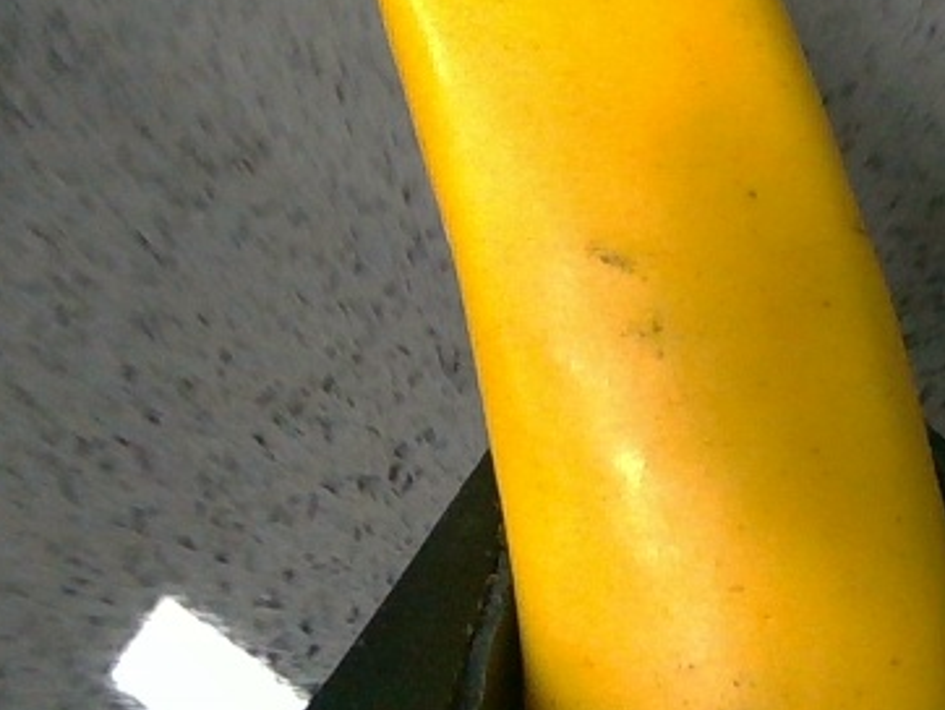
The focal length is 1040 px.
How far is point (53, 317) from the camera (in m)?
0.168
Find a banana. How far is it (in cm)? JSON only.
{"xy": [737, 588], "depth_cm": 6.7}
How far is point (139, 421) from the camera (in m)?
0.160
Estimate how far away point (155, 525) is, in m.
0.154
